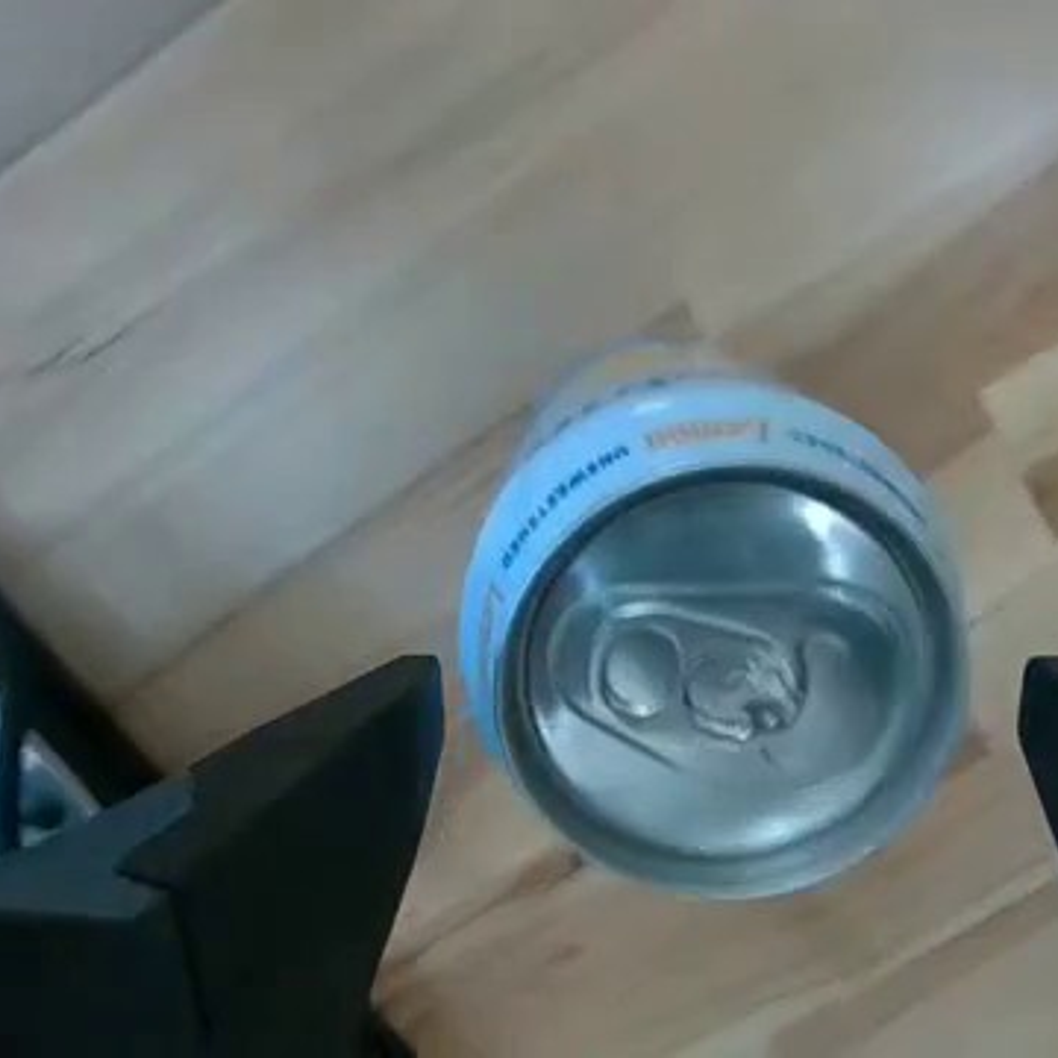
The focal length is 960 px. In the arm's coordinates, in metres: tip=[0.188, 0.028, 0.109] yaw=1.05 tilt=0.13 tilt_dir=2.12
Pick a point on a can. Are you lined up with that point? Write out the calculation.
Can: at (715, 630)
Where the gripper would land: (746, 702)
Error right in the image ≈ -0.005 m
Error up in the image ≈ 0.010 m
Image right, in the arm's axes = (cos(yaw), sin(yaw)) = (cos(1.05), sin(1.05)) = (0.498, 0.867)
Image up, in the arm's axes = (-sin(yaw), cos(yaw)) = (-0.867, 0.498)
Move = error right × image right + error up × image up = -0.005 × (0.498, 0.867) + 0.010 × (-0.867, 0.498) = (-0.011, 0.001) m
New position = tip + move = (0.188, 0.028) + (-0.011, 0.001) = (0.177, 0.029) m
Distance to move = √((-0.011)² + 0.001²) = 0.011 m
Lined up (within 0.02 m)? 0.011 < 0.02, so yes
